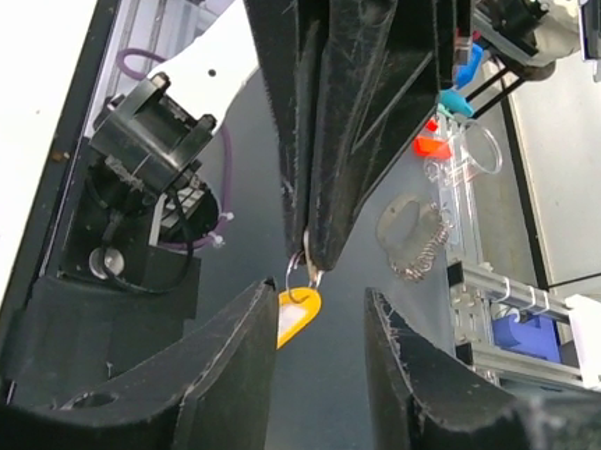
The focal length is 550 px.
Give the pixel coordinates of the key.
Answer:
(297, 266)

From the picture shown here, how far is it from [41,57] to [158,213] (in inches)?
7.56

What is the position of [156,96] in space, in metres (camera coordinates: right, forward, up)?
(-0.108, 0.421, 0.096)

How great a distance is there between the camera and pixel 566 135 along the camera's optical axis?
98.79 inches

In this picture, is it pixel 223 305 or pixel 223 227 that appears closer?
pixel 223 305

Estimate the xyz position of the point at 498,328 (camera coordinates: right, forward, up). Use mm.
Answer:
(296, 800, -154)

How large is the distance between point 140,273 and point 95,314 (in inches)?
2.08

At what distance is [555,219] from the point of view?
8.029 ft

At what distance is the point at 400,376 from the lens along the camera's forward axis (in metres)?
0.083

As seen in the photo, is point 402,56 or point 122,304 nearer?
point 402,56

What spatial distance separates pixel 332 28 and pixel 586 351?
853mm

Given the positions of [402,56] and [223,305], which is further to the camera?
[223,305]

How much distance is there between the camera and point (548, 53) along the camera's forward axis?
4.425 ft

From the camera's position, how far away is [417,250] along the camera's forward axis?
752 mm

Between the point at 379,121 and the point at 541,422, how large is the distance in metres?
0.149

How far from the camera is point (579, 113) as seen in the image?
248.9 centimetres

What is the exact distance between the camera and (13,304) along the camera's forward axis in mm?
452

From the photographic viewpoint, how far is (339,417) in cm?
58.0
